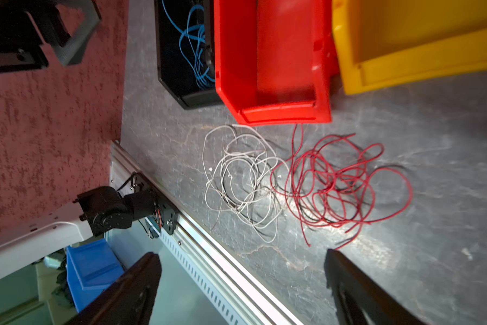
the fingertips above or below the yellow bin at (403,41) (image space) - Below.
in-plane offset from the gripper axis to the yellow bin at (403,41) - 15.4 centimeters to the right; 10.3 centimeters up.
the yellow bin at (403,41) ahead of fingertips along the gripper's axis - 14.0 centimeters.
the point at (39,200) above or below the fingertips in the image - Above.
